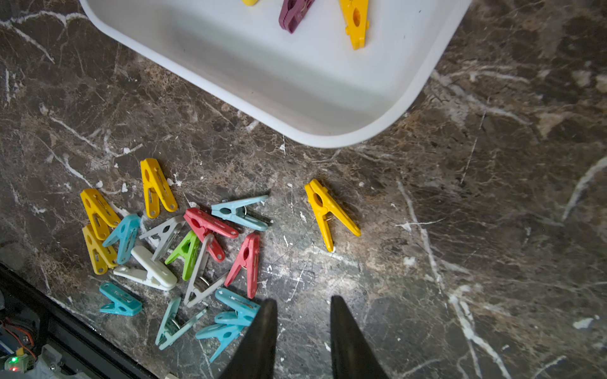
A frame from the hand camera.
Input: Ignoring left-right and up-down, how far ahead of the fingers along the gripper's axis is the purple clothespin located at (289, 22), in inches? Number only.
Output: 5.3
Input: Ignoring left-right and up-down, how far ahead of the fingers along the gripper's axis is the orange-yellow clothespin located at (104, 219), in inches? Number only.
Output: 5.2
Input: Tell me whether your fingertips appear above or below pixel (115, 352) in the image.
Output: above
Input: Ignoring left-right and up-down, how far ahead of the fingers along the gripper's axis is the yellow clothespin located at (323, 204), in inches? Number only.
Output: 3.3
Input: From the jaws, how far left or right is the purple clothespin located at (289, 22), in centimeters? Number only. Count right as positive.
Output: -1.2
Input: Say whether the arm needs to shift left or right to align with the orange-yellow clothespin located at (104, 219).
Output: left
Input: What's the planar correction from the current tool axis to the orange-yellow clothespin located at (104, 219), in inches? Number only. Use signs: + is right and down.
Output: (-8.7, +1.8)
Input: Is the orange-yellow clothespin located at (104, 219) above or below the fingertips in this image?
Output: above
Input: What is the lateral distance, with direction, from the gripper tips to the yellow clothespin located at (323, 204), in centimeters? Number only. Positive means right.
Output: +1.5
